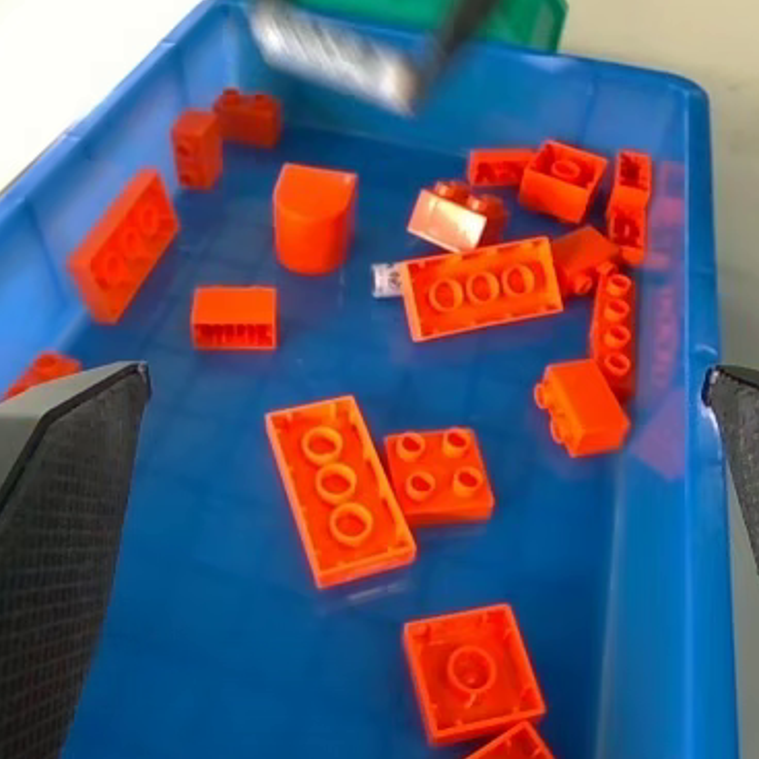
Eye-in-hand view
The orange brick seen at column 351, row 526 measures 0.030 m across.
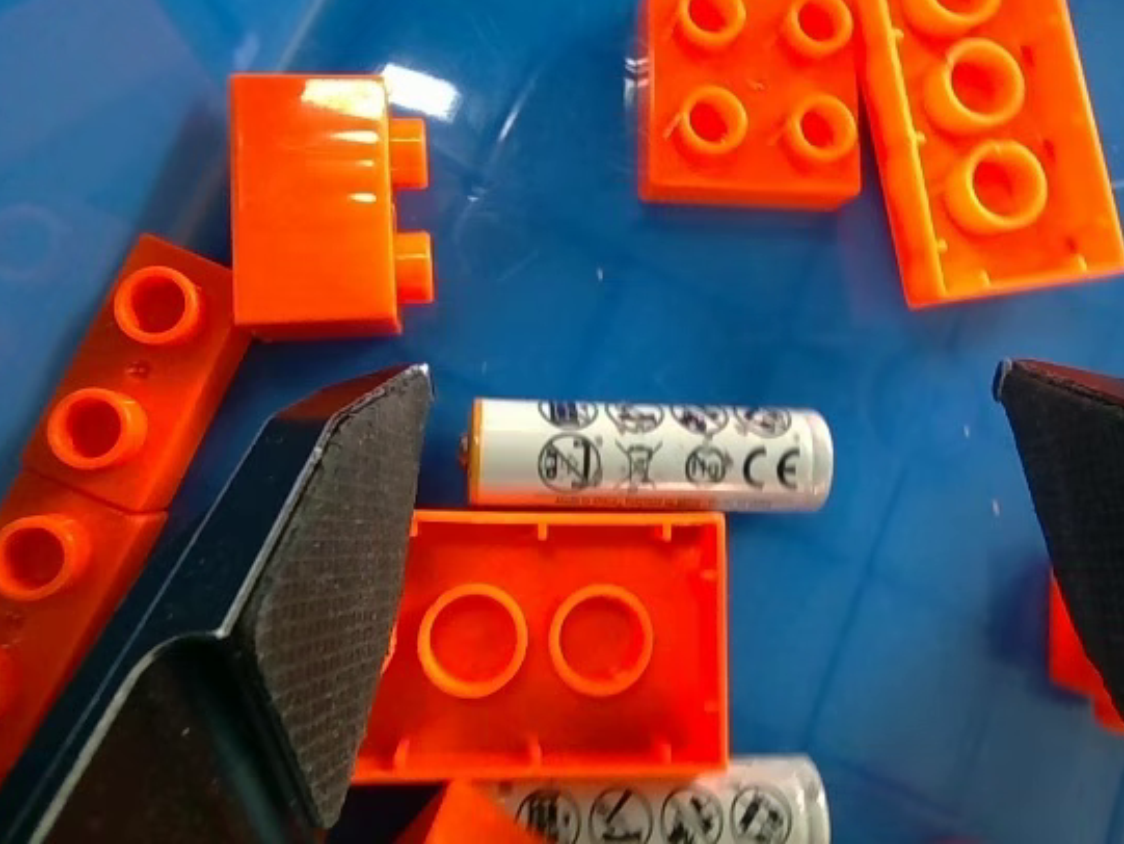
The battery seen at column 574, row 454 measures 0.014 m across.
